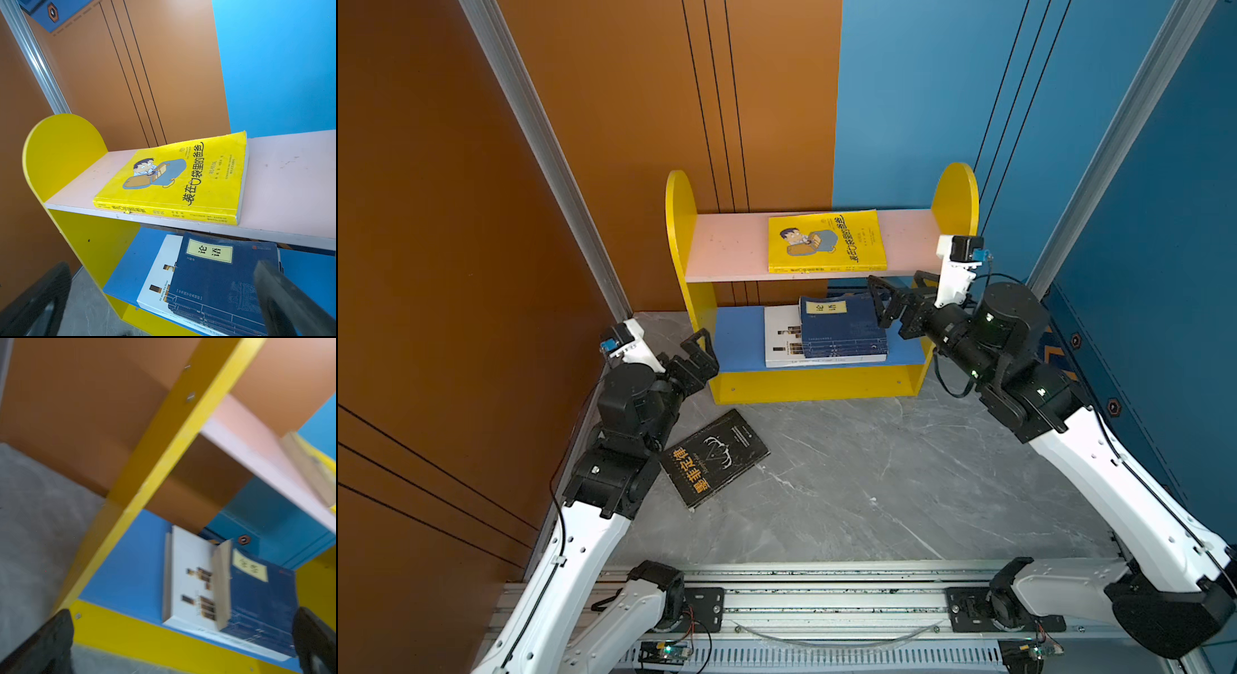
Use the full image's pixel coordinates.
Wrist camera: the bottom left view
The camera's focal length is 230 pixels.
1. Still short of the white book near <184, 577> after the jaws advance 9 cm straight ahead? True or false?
True
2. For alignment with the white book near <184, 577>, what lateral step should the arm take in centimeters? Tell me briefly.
Approximately 0.4 cm to the right.
